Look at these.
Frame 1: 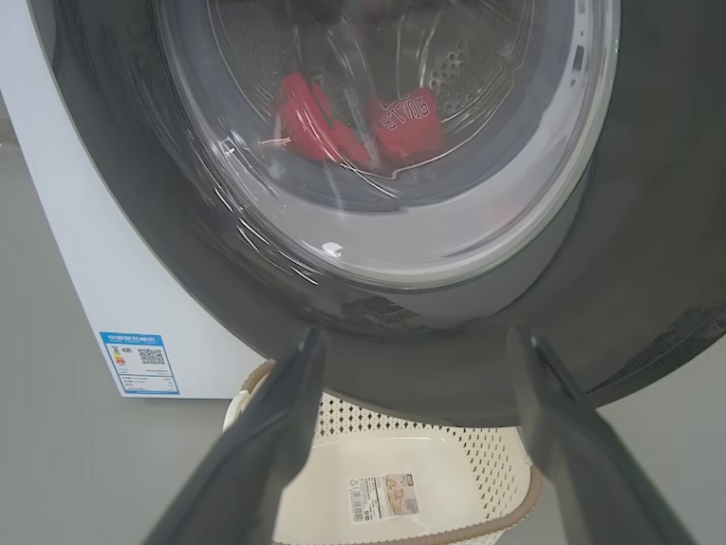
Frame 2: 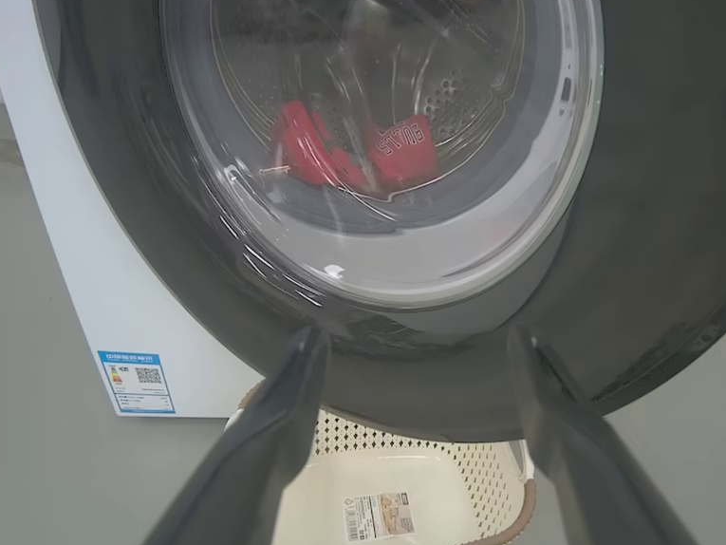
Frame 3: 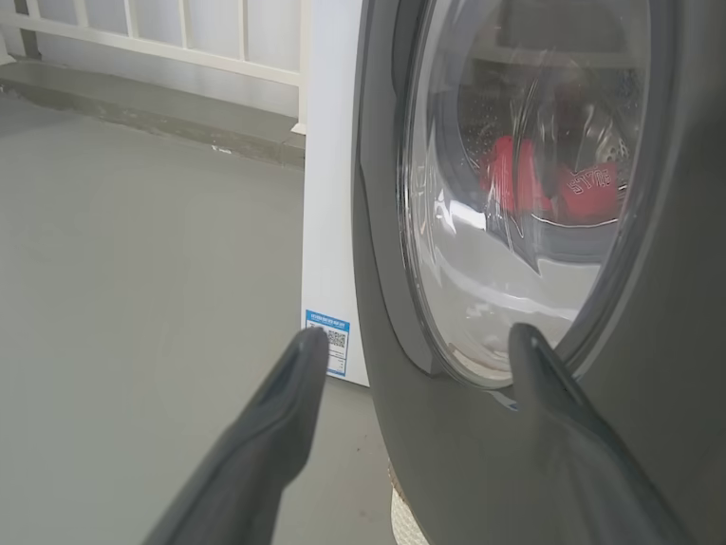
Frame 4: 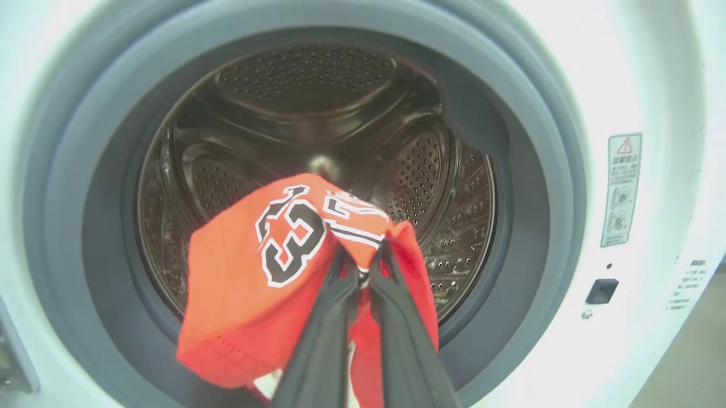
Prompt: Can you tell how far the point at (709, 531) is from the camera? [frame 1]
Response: ~513 mm.

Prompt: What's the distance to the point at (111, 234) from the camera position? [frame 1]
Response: ~470 mm.

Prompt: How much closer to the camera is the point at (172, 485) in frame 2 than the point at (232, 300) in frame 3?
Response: 283 mm.

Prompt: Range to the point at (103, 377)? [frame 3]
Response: ~652 mm.

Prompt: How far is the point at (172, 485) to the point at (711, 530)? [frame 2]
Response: ~691 mm.

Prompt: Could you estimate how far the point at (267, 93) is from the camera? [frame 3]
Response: ~1433 mm.

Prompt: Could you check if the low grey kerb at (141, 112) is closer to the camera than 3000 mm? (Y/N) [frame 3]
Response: Y.

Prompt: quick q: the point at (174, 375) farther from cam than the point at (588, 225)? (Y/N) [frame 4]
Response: Y.

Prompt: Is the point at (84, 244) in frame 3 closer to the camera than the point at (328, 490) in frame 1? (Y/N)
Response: N.

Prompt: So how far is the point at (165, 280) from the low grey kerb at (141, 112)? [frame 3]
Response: ~732 mm.

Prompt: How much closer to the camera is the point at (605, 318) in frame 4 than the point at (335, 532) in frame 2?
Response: 318 mm.

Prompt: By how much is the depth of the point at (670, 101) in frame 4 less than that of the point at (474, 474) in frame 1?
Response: 426 mm.

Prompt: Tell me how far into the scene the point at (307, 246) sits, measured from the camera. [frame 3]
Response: ~603 mm.

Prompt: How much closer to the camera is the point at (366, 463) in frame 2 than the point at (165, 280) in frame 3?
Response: 260 mm.

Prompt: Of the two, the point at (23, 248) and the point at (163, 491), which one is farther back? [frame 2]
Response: The point at (23, 248).

